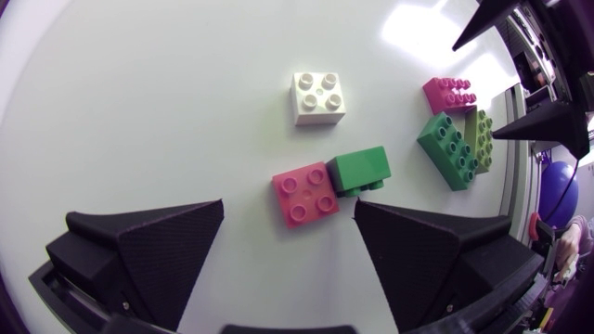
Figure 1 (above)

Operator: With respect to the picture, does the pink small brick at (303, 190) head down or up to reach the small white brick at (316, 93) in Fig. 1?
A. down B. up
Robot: B. up
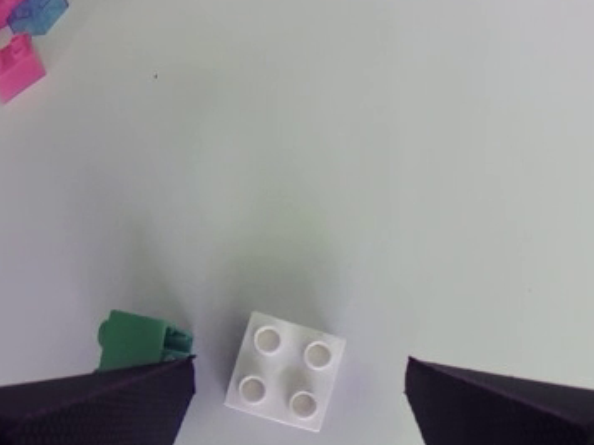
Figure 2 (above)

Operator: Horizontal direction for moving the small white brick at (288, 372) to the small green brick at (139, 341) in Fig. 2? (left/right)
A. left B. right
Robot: A. left
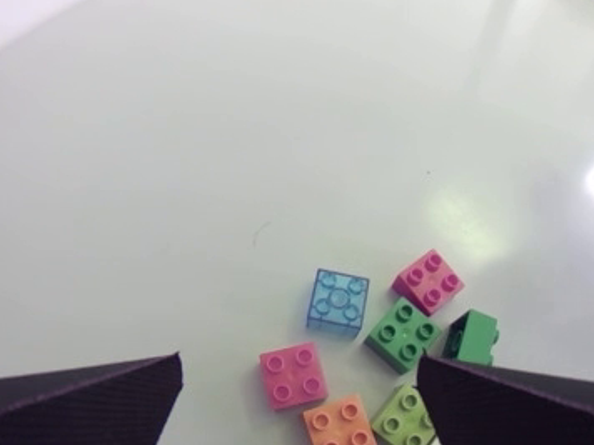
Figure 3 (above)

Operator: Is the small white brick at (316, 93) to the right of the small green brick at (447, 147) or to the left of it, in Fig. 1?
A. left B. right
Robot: A. left
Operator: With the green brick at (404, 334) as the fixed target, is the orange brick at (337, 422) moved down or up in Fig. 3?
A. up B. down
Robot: A. up
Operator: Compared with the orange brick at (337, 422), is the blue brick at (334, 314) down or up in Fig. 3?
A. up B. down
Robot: A. up
